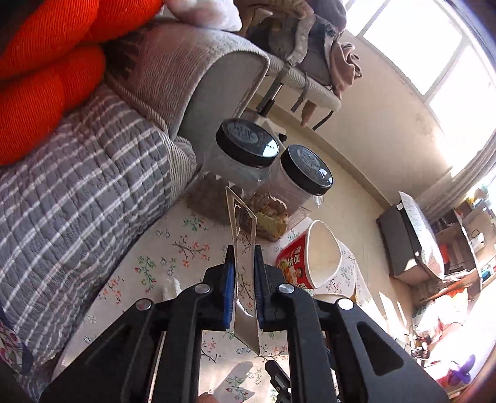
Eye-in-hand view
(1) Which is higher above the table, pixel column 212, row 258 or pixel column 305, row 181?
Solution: pixel column 305, row 181
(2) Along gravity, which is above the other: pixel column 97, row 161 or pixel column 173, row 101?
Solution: pixel column 173, row 101
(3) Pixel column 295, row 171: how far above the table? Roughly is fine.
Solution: 0.15 metres
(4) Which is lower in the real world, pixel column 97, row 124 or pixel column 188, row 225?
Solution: pixel column 188, row 225
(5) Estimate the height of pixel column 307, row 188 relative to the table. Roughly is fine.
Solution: 0.14 metres
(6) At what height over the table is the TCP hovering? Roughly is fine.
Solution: 0.16 metres
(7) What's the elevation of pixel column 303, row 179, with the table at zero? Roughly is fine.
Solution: 0.15 metres
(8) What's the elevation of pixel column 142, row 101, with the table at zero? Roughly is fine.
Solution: 0.15 metres
